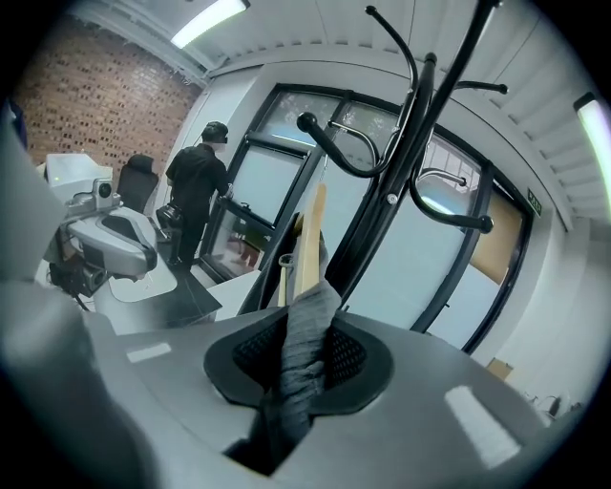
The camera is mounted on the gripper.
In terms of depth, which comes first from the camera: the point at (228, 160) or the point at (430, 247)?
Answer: The point at (430, 247).
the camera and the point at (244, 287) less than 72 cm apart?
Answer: Nope
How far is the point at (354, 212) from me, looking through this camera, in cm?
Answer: Around 123.6 cm.
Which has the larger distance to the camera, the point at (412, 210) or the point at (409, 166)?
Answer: The point at (412, 210) is further away.
